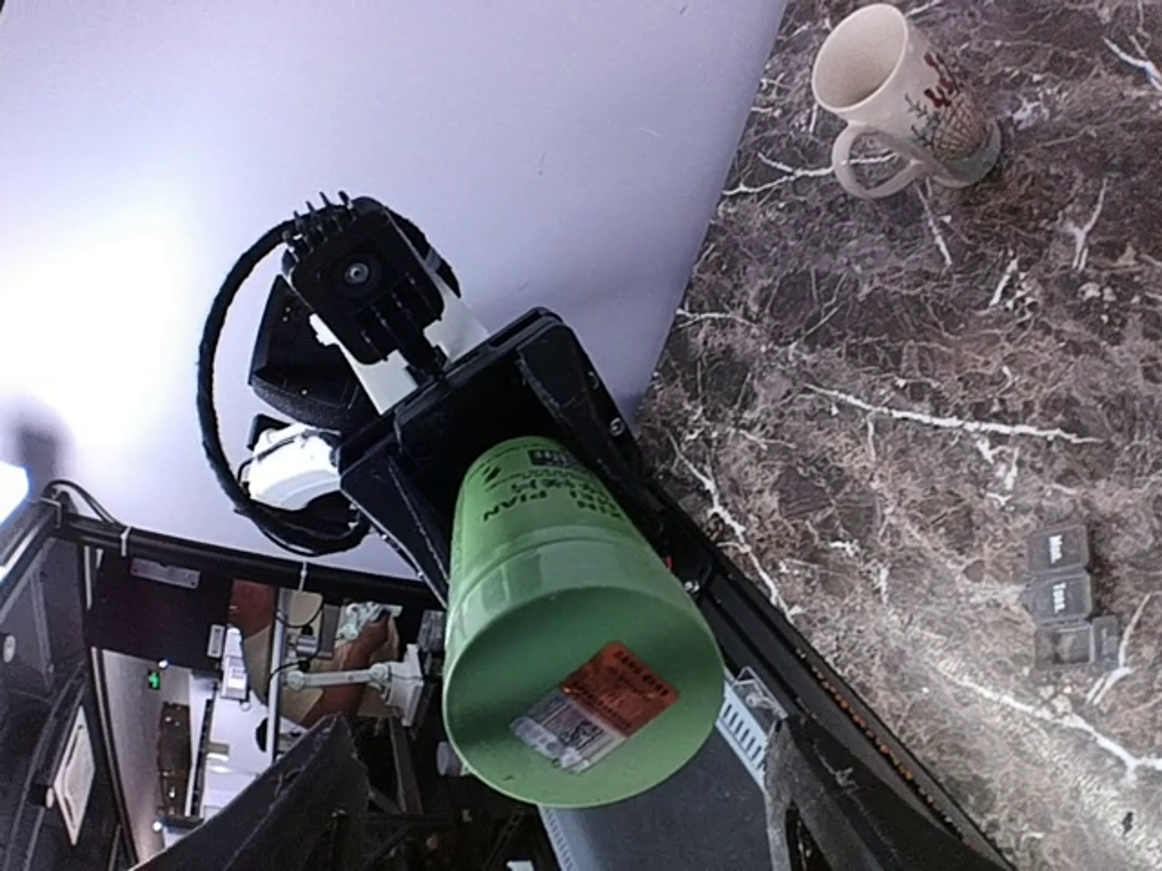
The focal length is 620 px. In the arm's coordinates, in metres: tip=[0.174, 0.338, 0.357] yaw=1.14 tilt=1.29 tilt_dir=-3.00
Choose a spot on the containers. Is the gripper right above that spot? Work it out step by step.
Containers: at (1070, 596)
Spot straight below the gripper: (622, 750)
Gap right in the image ≈ -0.015 m, after correcting for the viewing angle (in raw pixels, the point is right of the landing spot)
Gap up in the image ≈ 0.046 m
Image right, in the arm's axes = (cos(yaw), sin(yaw)) = (cos(1.14), sin(1.14)) = (0.418, 0.909)
Image up, in the arm's axes = (-sin(yaw), cos(yaw)) = (-0.909, 0.418)
Move = gap right * image right + gap up * image up = -0.015 * (0.418, 0.909) + 0.046 * (-0.909, 0.418) = (-0.048, 0.006) m
Target = tip + move = (0.174, 0.338) + (-0.048, 0.006) = (0.126, 0.344) m
Distance to move = sqrt((-0.048)^2 + 0.006^2) = 0.048 m
Lined up (within 0.02 m)? 0.048 >= 0.02, so no
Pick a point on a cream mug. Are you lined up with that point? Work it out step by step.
Cream mug: at (899, 95)
Spot straight below the gripper: (622, 750)
Gap right in the image ≈ 0.039 m
Gap up in the image ≈ 0.347 m
Image right, in the arm's axes = (cos(yaw), sin(yaw)) = (cos(1.14), sin(1.14)) = (0.418, 0.909)
Image up, in the arm's axes = (-sin(yaw), cos(yaw)) = (-0.909, 0.418)
Move = gap right * image right + gap up * image up = 0.039 * (0.418, 0.909) + 0.347 * (-0.909, 0.418) = (-0.299, 0.180) m
Target = tip + move = (0.174, 0.338) + (-0.299, 0.180) = (-0.125, 0.518) m
Distance to move = sqrt((-0.299)^2 + 0.180^2) = 0.349 m
Lined up (within 0.02 m)? 0.349 >= 0.02, so no
